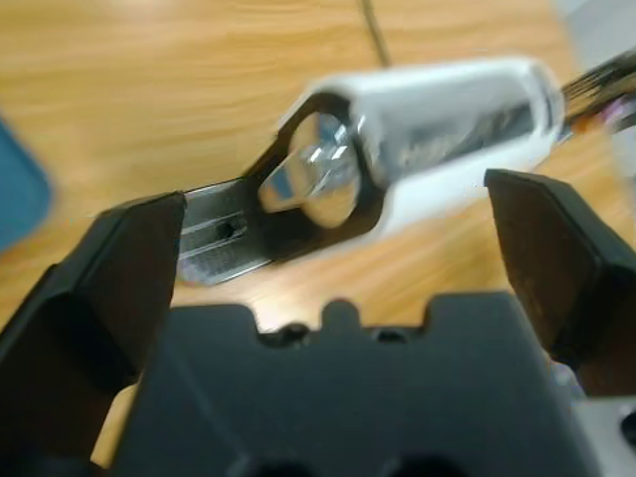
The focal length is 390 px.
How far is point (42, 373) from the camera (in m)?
0.067
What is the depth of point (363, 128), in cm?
20.3
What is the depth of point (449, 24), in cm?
62.9
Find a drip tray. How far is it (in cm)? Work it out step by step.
Position in the image: (220, 246)
Edge pixels: (196, 189), (226, 278)
Size in the image = √((226 - 196)² + (278 - 189)²) = 94 px
True size ≈ 8.1 cm
Depth = focal length × true size / size in the image = 390 × 8.1 / 94 = 33.6 cm
